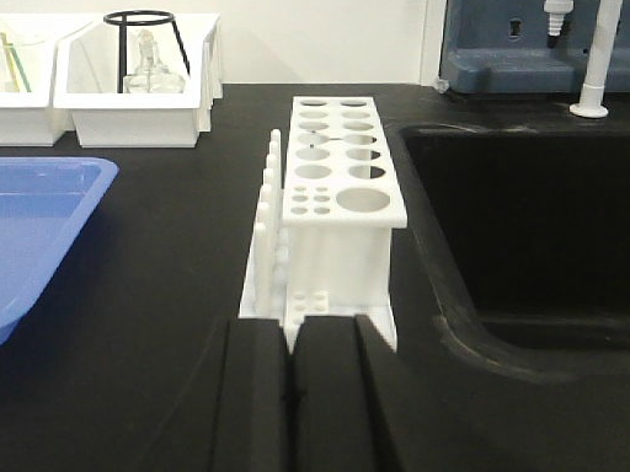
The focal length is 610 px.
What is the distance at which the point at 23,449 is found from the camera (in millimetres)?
315

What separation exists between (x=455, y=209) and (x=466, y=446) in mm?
723

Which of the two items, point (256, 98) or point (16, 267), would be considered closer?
point (16, 267)

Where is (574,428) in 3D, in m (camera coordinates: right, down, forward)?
(0.135, 0.101, 0.335)

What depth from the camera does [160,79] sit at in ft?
2.385

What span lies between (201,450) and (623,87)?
0.876m

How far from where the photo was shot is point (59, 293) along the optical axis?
16.95 inches

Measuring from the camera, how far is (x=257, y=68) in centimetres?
90.9

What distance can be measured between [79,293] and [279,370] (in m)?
0.371

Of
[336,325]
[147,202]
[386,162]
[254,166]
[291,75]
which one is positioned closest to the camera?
[336,325]

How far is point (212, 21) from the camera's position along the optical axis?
76.2cm

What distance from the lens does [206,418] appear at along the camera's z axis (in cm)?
8.6

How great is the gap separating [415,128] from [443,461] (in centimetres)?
69.6

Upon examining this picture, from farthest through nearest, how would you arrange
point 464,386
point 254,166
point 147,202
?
point 254,166
point 147,202
point 464,386

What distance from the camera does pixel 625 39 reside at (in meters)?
0.873

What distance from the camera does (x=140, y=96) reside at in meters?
0.633

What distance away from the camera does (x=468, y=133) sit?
738 millimetres

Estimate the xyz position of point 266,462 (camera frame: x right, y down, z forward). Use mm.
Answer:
(-6, 28, 78)

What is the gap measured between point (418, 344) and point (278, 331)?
0.293 m

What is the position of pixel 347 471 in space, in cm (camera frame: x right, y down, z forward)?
(0.4, 3.0, 8.0)

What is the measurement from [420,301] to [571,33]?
61.9 cm

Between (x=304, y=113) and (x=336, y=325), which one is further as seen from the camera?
(x=304, y=113)

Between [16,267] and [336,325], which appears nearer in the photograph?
[336,325]
